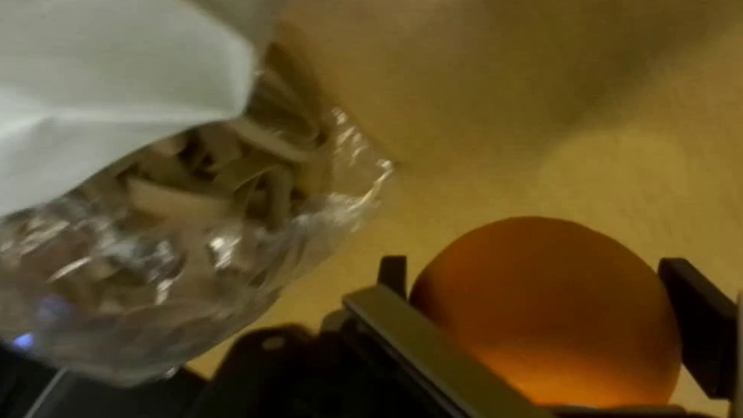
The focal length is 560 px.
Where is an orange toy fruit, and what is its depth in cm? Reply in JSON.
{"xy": [544, 297], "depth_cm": 12.5}
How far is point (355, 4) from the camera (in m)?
0.215
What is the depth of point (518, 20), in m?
0.206
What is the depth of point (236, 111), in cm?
13.9
